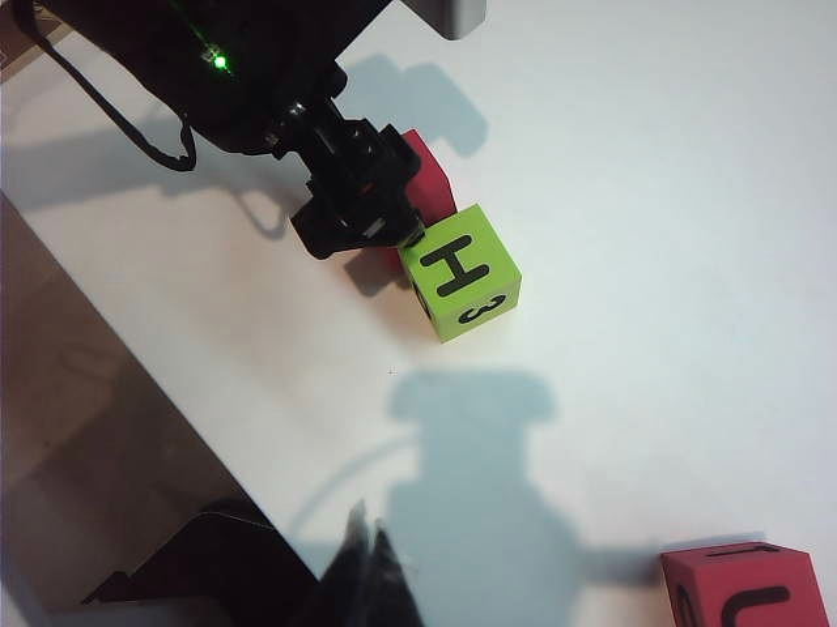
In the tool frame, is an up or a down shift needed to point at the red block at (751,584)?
down
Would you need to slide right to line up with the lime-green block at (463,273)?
Yes.
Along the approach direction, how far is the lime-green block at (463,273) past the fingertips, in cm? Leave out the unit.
21.9
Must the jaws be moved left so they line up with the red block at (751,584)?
No.
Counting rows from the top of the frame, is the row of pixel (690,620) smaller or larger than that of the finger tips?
Larger.
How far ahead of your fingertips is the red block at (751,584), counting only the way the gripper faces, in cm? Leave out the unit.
9.8
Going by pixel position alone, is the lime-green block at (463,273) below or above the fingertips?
Above.
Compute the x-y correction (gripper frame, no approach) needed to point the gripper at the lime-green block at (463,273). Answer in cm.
right 2.4, down 6.7
